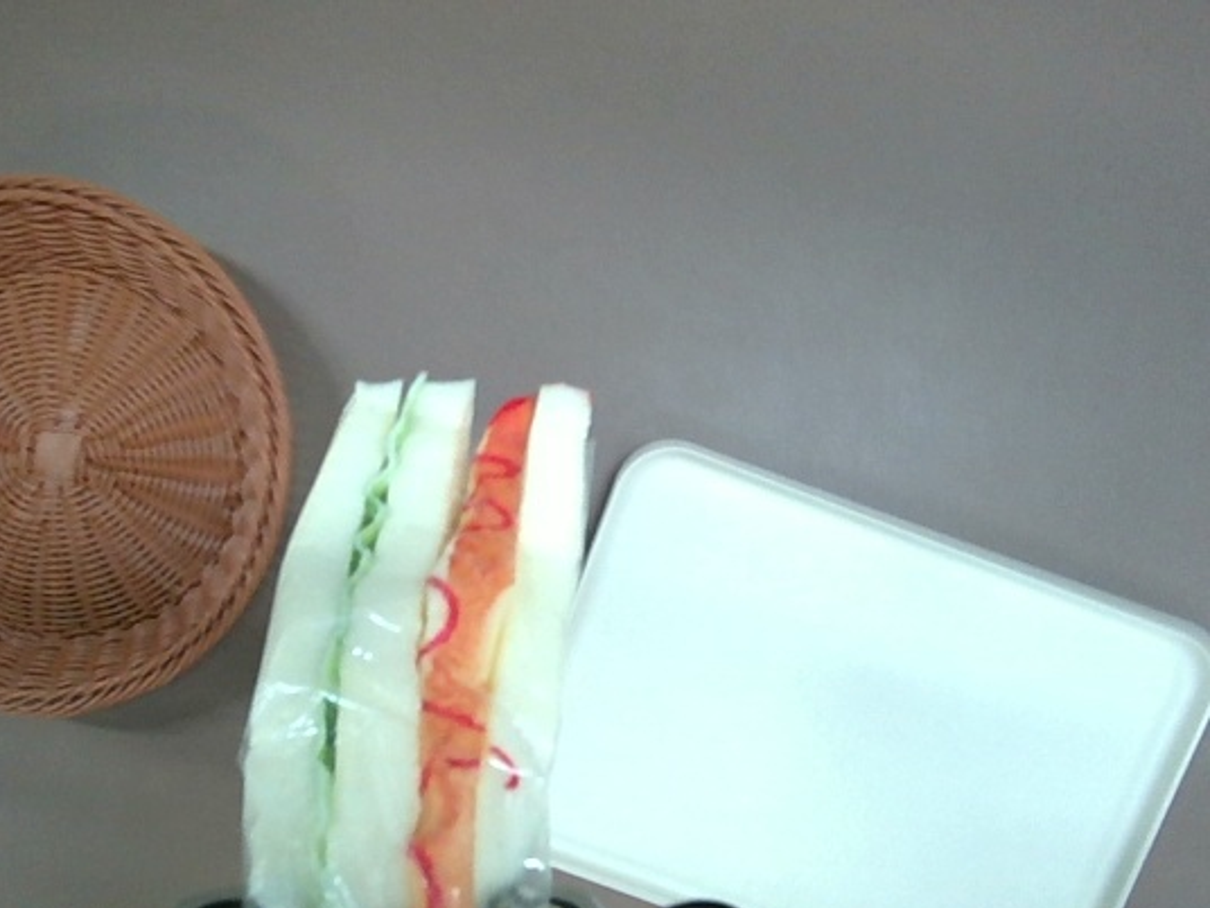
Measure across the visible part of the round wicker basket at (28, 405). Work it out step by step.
Real span ≈ 29.1 cm
Edge pixels: (28, 177), (28, 712)
Apparent span = 712 − 177 = 535 px
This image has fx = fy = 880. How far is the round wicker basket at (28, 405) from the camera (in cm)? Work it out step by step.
Depth = focal length × real span / apparent span = 880 × 29.1 / 535 = 47.9 cm
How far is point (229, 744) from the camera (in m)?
0.544
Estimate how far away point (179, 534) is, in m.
0.517
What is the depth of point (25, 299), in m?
0.510
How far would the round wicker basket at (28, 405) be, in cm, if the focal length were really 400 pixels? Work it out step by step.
Depth = focal length × real span / apparent span = 400 × 29.1 / 535 = 21.8 cm
